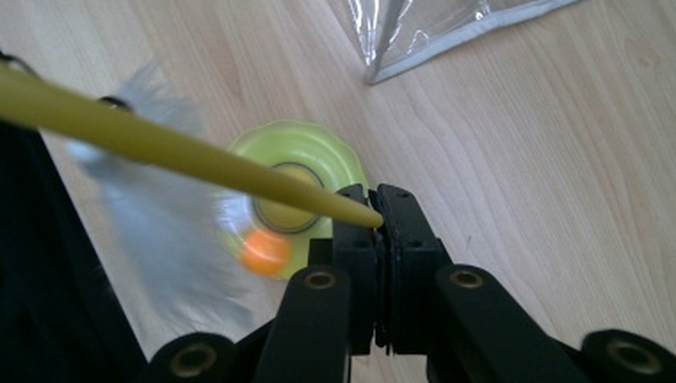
**Question:** Tell me the distance from the viewpoint to the grey-white feather near (153, 207). In centimetres, please. Roughly is fine. Format: JSON
**Answer:** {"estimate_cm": 25}

**Question:** Can you tell how far pixel (515, 250) is from the camera (centimetres)? Roughly is fine. Format: JSON
**Answer:** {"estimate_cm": 28}

**Question:** Is it pixel (667, 84) or pixel (388, 275) that's closer to the camera? Format: JSON
**Answer:** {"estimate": "pixel (388, 275)"}

**Question:** Can you tell how far pixel (545, 203) is from the camera (centimetres)? Roughly is fine. Format: JSON
**Answer:** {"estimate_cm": 28}

